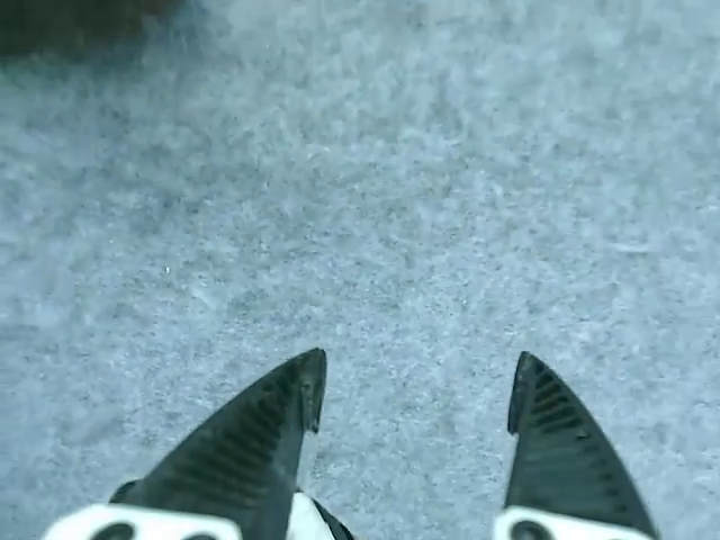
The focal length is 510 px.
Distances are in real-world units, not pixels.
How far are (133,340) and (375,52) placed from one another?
128 millimetres

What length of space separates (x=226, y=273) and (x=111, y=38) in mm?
81

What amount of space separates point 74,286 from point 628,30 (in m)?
0.204

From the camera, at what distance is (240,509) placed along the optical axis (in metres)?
0.081

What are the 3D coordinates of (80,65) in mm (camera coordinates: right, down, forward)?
(-91, -63, 157)

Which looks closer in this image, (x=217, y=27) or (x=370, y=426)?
(x=217, y=27)

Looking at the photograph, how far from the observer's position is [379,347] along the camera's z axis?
186mm

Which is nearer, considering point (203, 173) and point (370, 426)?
point (203, 173)

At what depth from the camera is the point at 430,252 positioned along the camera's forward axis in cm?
18.0

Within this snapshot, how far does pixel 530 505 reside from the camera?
83 millimetres

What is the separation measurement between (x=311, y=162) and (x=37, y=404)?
5.07 inches

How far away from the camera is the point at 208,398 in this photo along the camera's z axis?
0.606 ft

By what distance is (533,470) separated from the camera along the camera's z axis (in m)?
0.091

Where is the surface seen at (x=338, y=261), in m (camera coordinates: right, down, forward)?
(-0.012, -0.003, 0.178)

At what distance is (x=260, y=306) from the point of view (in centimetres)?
17.9

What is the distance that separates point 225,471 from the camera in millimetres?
86

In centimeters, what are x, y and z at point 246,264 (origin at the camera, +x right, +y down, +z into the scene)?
(-4.4, -0.2, 17.5)

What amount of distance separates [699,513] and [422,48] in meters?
0.217

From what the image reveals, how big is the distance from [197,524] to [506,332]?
0.139 meters

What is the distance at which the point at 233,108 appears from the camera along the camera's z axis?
16.4 cm

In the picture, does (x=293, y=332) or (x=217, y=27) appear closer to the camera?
(x=217, y=27)
